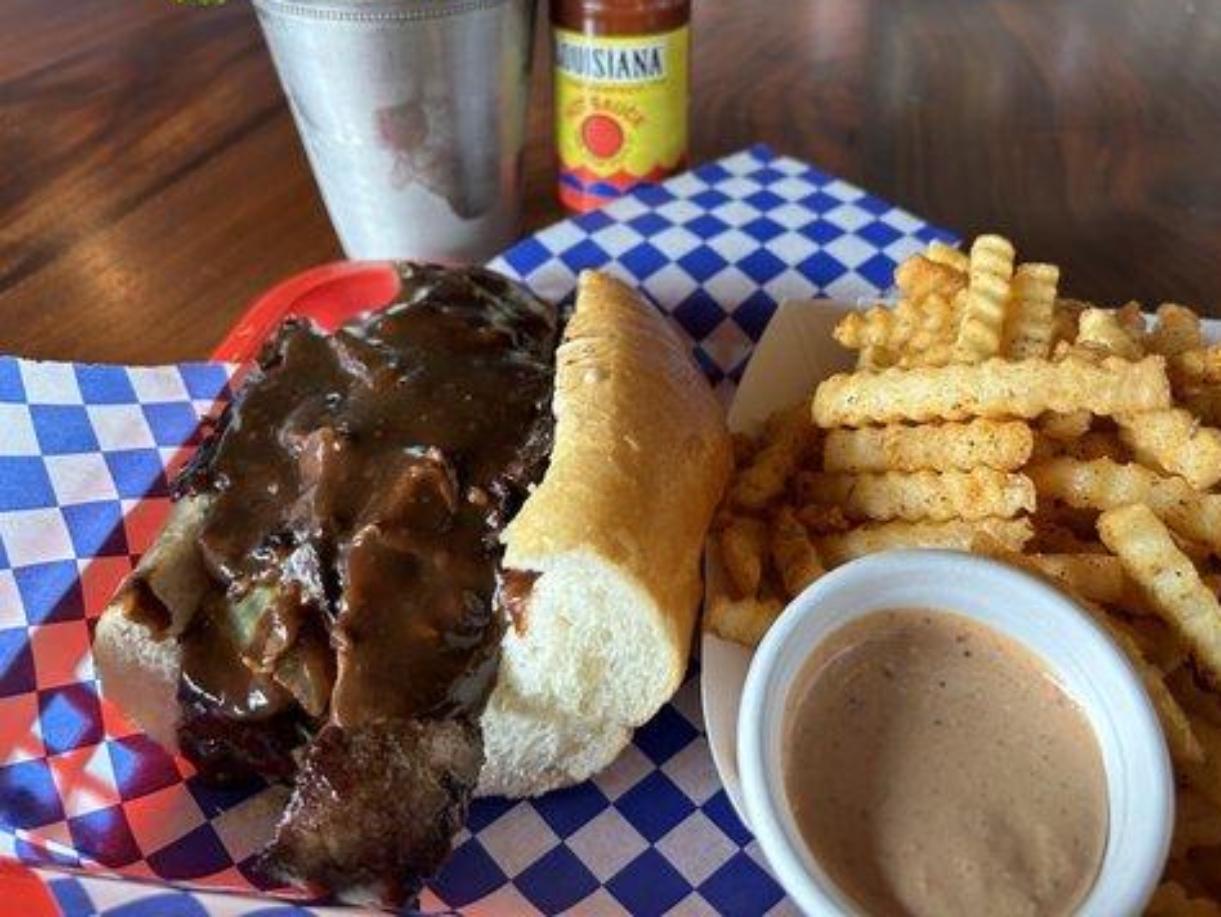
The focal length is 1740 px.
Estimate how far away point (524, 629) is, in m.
0.43
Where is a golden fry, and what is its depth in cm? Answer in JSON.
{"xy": [993, 390], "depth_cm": 42.7}
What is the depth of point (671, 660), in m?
0.44
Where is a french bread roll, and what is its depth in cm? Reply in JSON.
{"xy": [562, 542], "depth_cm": 42.2}
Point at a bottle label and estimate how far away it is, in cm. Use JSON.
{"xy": [619, 112], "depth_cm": 59.2}
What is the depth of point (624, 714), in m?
0.44
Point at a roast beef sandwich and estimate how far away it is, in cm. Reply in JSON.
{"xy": [426, 565], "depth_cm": 42.4}
